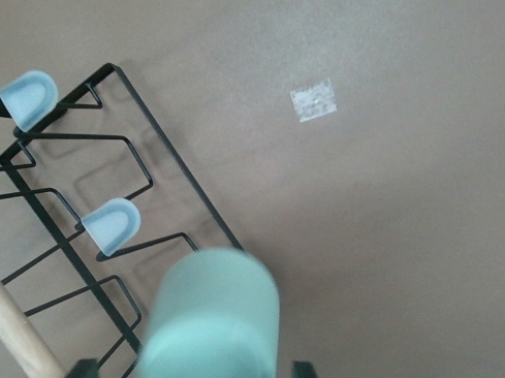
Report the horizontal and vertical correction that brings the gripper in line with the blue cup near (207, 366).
Go 0.3cm right and 0.3cm up.

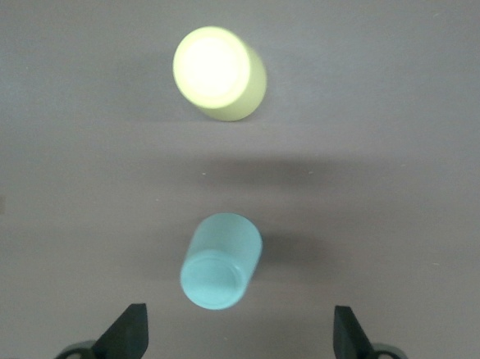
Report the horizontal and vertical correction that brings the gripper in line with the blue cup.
Go 2.1cm left and 0.5cm up.

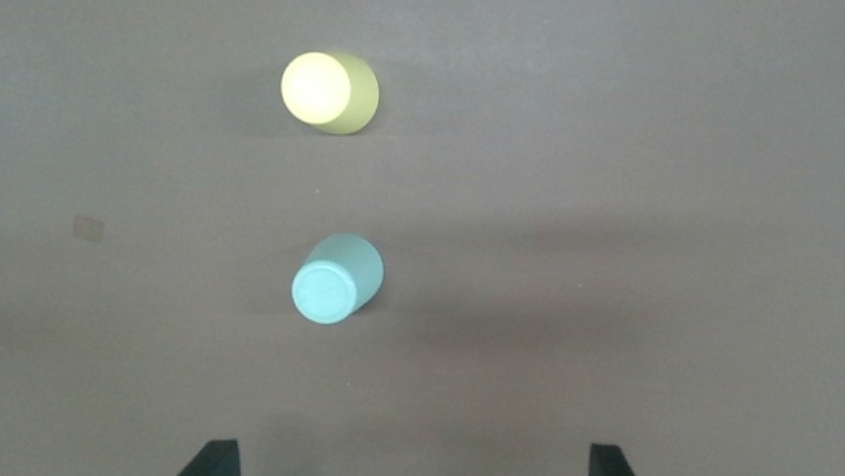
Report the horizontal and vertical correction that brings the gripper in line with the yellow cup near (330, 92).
Go 9.0cm left and 14.2cm up.

